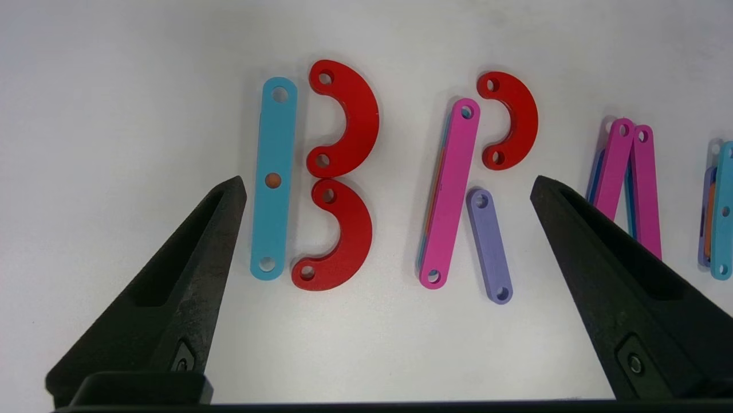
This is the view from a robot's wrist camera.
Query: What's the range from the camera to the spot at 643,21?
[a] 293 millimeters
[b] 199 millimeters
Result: [a]
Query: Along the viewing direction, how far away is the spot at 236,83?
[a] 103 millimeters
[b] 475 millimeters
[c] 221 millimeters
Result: [c]
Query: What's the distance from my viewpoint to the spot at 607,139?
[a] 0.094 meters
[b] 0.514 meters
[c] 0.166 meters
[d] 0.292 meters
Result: [d]
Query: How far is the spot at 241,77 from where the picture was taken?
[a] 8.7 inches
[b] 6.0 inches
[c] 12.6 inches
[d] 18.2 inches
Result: [a]
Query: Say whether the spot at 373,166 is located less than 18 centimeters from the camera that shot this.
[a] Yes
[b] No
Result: [b]
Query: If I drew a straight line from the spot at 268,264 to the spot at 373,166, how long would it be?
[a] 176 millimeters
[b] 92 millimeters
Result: [b]
